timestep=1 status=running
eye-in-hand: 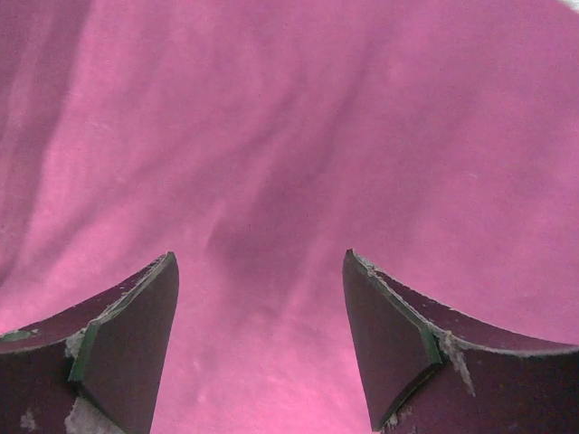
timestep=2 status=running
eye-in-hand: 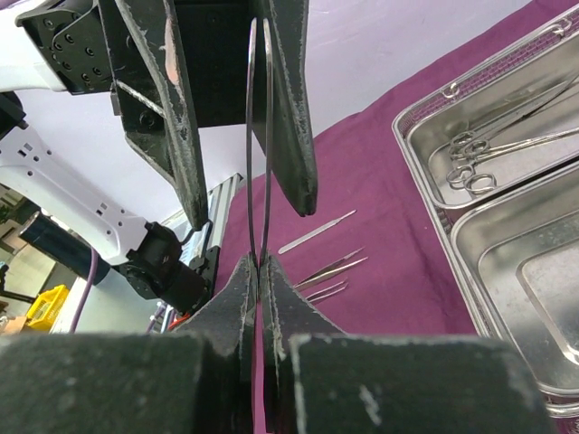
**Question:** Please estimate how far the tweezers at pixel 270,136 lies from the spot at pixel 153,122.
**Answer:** About 6.2 cm.

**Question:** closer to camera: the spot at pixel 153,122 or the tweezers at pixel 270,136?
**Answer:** The tweezers at pixel 270,136.

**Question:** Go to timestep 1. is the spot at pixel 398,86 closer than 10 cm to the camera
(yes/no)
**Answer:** No.

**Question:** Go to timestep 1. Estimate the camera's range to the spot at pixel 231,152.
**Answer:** About 17.7 cm.

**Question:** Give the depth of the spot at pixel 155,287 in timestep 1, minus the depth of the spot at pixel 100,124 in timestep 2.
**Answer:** -63.8 cm.

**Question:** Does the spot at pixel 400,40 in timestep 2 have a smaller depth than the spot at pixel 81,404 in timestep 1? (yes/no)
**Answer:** No.

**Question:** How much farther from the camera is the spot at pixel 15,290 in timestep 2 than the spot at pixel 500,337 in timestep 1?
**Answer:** 401.7 cm.

